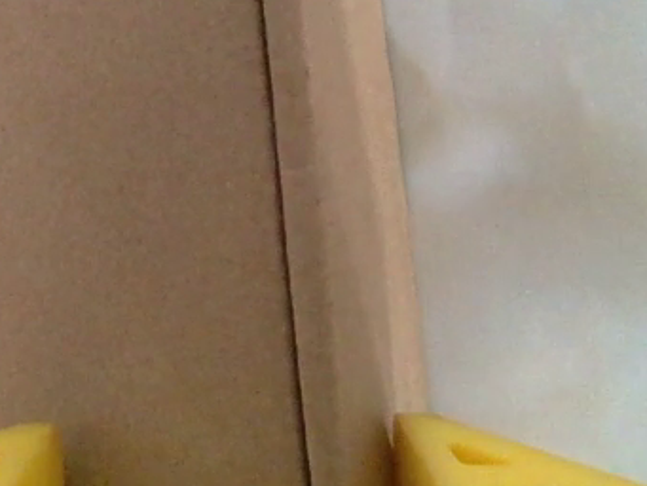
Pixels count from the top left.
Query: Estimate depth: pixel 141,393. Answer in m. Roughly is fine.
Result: 0.09
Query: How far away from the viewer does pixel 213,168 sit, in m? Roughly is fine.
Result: 0.09
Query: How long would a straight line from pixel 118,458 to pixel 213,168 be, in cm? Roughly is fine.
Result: 4
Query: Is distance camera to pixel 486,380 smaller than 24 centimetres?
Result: Yep.
